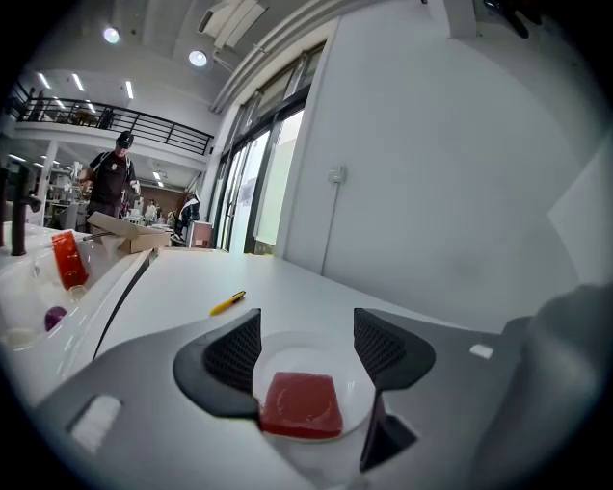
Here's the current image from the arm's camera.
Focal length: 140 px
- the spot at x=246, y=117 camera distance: 304 centimeters
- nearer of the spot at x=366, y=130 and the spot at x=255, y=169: the spot at x=366, y=130
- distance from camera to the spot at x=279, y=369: 15 centimeters
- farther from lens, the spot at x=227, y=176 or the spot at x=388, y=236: the spot at x=227, y=176
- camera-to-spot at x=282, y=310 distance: 30 centimeters
